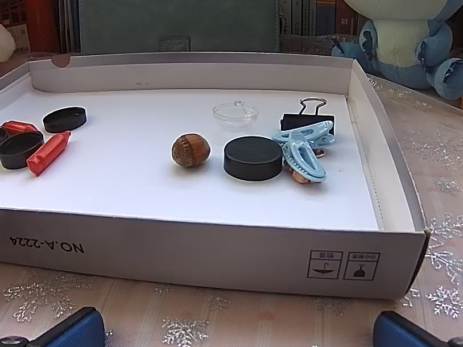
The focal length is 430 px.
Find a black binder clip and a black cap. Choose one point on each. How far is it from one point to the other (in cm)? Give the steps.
Black binder clip: at (306, 118), depth ≈ 26.5 cm
Black cap: at (252, 158), depth ≈ 23.2 cm
Offset across the image ≈ 4.7 cm
Depth offset = 26.5 − 23.2 = 3.3 cm
Distance = √(offset across the image² + depth offset²) = √(4.7² + 3.3²) = 5.7 cm
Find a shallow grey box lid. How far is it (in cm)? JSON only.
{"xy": [189, 252], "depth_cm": 15.8}
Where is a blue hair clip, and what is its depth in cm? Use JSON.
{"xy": [304, 152], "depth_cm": 23.8}
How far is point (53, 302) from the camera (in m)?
0.164
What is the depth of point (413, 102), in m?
0.342
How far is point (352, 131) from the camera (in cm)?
28.4
